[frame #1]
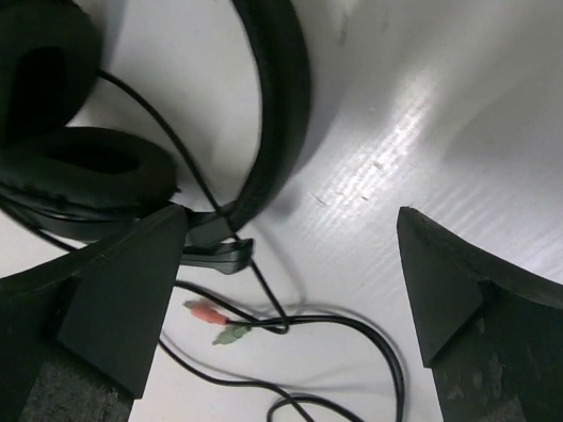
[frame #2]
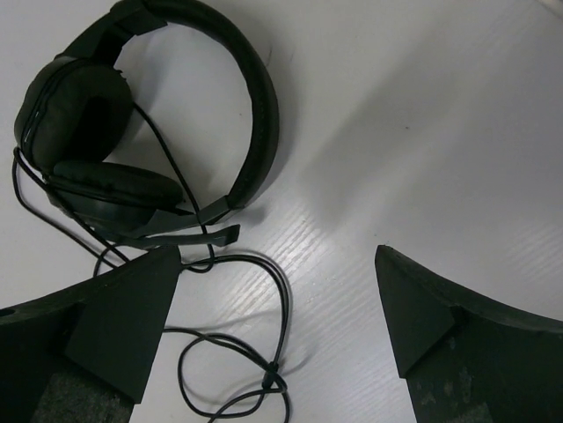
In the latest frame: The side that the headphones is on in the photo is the left.
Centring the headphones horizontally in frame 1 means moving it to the right.
